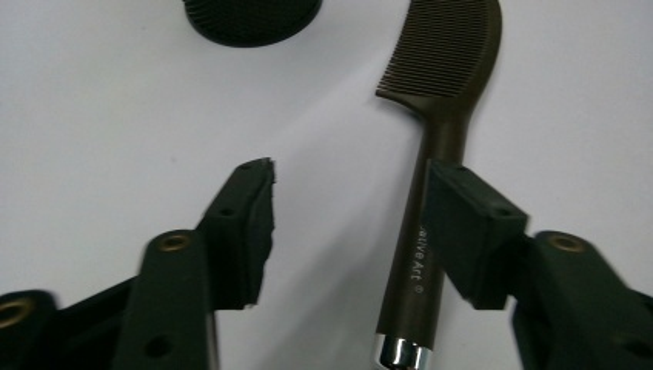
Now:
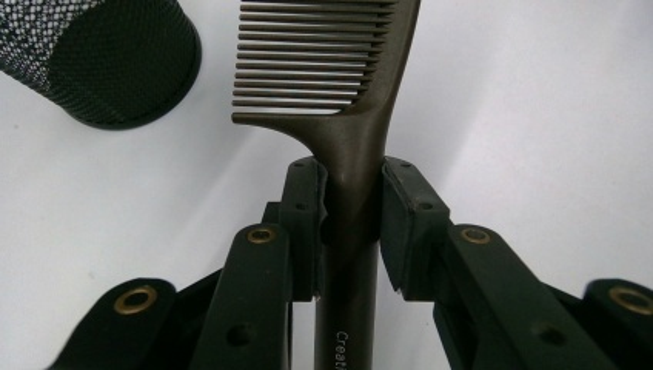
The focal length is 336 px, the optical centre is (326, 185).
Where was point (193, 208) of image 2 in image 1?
[286, 125]
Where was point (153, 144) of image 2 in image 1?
[261, 64]
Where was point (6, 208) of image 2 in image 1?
[114, 89]
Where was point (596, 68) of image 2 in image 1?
out of view
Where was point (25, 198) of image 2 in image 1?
[132, 84]
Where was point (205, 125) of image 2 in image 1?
[314, 58]
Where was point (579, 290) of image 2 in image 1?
out of view
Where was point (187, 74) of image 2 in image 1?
[308, 12]
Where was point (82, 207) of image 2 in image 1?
[181, 102]
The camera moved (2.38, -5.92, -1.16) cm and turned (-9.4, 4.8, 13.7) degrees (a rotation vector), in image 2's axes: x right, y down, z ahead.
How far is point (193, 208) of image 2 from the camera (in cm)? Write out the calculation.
In image 1: (286, 125)
Lens distortion: small
With the camera's turn undone = (286, 125) rotated by (9.4, -4.8, -13.7) degrees = (234, 81)
Shift in y = 81 - 208 = -127 px
Pixels from centre = 81 - 185 = -104 px
Depth = (focal length · move down - pixels from centre · move ahead) / shift = (336 · (-5.92) - (-104) · (-1.16)) / (-127) = (-1989.12 - 120.64) / (-127) = -2109.76 / (-127) = 16.6 cm
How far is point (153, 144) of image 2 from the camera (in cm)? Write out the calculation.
In image 1: (261, 64)
Lens distortion: small
With the camera's turn undone = (261, 64) rotated by (9.4, -4.8, -13.7) degrees = (189, 19)
Shift in y = 19 - 144 = -125 px
Pixels from centre = 19 - 185 = -166 px
Depth = (focal length · move down - pixels from centre · move ahead) / shift = (336 · (-5.92) - (-166) · (-1.16)) / (-125) = (-1989.12 - 192.56) / (-125) = -2181.68 / (-125) = 17.5 cm
